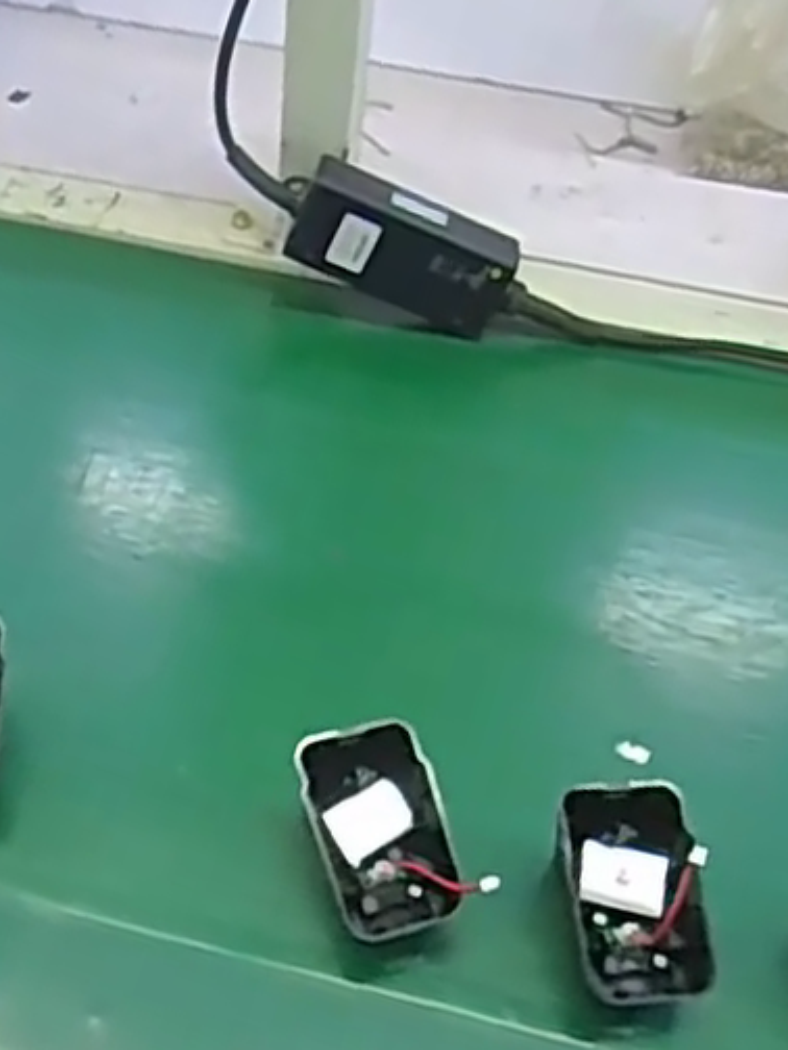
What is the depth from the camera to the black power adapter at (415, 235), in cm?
66.8
